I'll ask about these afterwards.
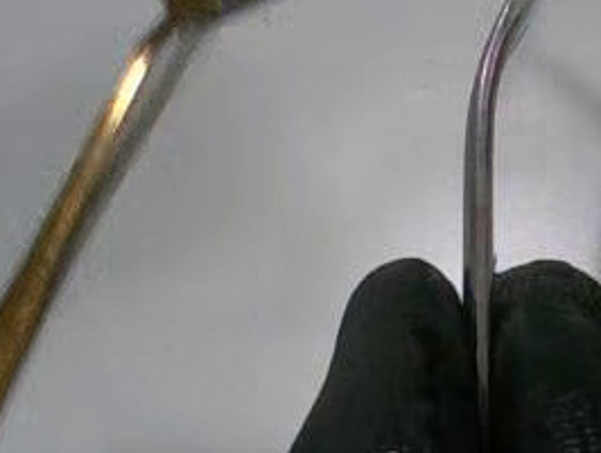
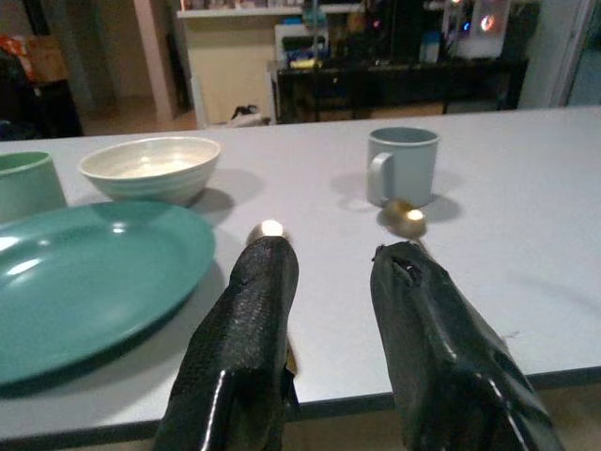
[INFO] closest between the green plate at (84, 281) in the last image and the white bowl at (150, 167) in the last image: green plate
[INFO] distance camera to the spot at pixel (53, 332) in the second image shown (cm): 25.9
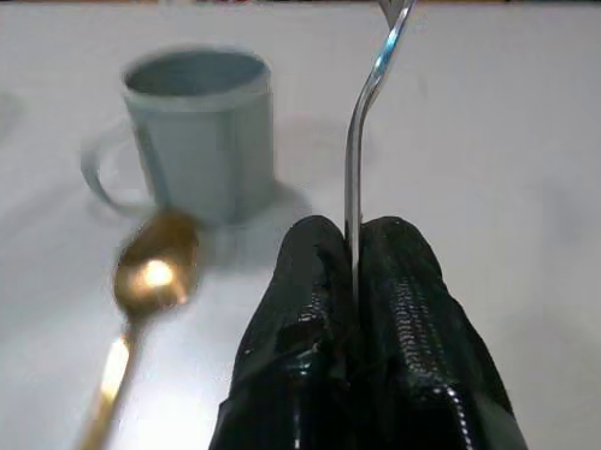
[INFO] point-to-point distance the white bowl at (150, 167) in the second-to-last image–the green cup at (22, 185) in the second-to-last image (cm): 15.4
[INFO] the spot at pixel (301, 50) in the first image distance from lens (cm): 17.6
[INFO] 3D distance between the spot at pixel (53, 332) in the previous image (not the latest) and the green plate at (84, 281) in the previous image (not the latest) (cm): 6.2
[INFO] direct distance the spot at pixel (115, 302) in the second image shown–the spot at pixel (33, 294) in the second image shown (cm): 7.2
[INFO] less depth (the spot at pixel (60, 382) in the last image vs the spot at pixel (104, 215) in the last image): spot at pixel (60, 382) in the last image
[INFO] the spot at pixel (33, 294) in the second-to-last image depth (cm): 30.0
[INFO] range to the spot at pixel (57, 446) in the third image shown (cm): 19.1
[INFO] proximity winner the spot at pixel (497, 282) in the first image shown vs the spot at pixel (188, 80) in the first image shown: spot at pixel (497, 282) in the first image shown
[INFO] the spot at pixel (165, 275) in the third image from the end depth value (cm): 15.8
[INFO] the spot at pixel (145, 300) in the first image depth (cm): 15.6
